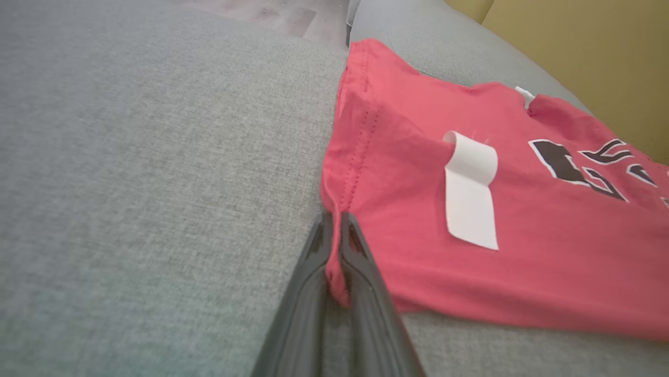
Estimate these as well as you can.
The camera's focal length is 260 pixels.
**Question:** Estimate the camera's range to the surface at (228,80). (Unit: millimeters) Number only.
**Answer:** 151

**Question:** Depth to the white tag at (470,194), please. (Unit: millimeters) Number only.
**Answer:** 129

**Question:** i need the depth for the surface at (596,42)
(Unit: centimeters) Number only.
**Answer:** 66.5

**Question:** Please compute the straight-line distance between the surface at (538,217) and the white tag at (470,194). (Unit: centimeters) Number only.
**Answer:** 4.4

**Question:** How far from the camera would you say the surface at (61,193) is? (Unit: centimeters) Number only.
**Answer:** 8.2

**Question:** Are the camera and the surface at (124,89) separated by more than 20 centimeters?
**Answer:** No

